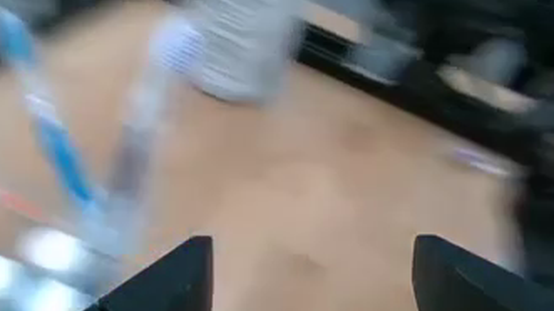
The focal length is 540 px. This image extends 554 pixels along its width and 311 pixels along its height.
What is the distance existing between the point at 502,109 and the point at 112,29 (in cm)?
46.6

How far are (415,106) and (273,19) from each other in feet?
0.739

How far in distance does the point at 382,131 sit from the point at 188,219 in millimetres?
264

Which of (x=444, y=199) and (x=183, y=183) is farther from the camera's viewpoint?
(x=444, y=199)

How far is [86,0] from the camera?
593 mm

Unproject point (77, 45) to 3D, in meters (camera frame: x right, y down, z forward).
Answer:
(-0.204, -0.112, 0.550)

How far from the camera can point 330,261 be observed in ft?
1.410

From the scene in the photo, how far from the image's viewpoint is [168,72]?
561mm

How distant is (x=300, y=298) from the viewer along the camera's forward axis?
394 millimetres

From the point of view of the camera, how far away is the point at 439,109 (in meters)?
0.626

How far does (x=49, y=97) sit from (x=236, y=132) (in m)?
0.172

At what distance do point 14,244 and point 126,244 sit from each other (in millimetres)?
74

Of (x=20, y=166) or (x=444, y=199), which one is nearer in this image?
(x=20, y=166)

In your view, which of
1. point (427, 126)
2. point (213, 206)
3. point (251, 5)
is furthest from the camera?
point (427, 126)

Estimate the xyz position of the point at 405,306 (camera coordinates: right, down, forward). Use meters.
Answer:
(0.098, 0.116, 0.416)

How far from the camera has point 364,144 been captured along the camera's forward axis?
1.854 feet

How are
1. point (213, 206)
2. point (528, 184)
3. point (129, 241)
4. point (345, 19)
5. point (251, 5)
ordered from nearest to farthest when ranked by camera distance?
point (528, 184) → point (129, 241) → point (213, 206) → point (251, 5) → point (345, 19)

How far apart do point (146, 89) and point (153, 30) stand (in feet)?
0.373

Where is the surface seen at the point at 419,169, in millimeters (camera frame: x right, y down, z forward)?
(145, 15, 559)

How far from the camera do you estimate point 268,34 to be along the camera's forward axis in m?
0.503

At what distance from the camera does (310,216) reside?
1.514ft

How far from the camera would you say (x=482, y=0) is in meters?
0.541

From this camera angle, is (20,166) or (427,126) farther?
(427,126)
